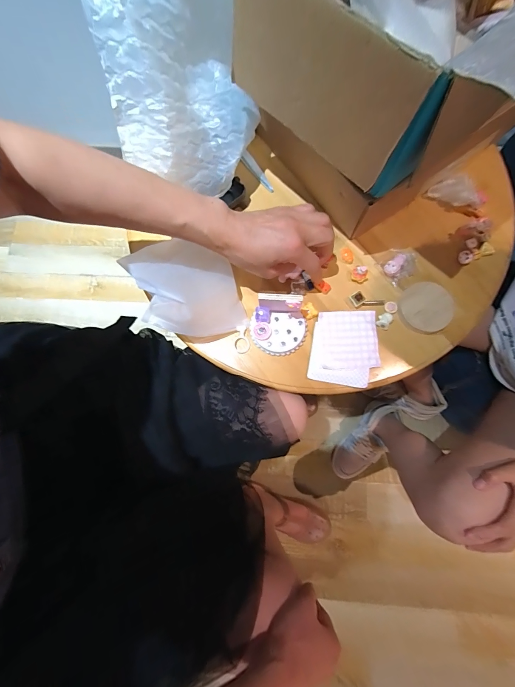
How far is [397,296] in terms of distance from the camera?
42.3cm

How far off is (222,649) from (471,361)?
66.4 centimetres

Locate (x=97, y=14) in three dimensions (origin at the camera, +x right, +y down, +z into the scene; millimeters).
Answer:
(-148, -305, 279)

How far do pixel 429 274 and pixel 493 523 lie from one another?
0.339 m

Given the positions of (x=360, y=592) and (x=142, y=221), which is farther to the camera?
(x=360, y=592)

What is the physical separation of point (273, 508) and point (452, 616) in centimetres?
53.2

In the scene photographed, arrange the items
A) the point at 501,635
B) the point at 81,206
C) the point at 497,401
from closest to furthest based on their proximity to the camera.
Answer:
the point at 81,206, the point at 497,401, the point at 501,635

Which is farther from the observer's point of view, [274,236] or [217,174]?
[217,174]

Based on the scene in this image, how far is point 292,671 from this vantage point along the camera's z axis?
12.06 inches

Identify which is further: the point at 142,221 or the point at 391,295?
the point at 391,295

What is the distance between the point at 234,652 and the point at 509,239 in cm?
64.3

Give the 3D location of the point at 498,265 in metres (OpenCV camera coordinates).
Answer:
(0.341, -0.111, 0.425)

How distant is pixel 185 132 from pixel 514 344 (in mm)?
626

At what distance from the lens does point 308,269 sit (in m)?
0.364

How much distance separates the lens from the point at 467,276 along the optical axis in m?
0.424

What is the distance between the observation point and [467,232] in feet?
1.400

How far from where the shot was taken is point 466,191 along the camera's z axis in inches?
16.14

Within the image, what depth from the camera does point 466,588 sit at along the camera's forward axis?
774 mm

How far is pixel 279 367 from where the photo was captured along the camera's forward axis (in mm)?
414

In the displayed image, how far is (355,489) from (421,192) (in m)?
0.738

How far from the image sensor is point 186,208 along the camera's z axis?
30.4 centimetres

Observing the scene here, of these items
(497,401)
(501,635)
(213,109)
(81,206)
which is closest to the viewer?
(81,206)

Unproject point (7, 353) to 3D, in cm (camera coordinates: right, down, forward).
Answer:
(-28.8, 1.1, 34.7)
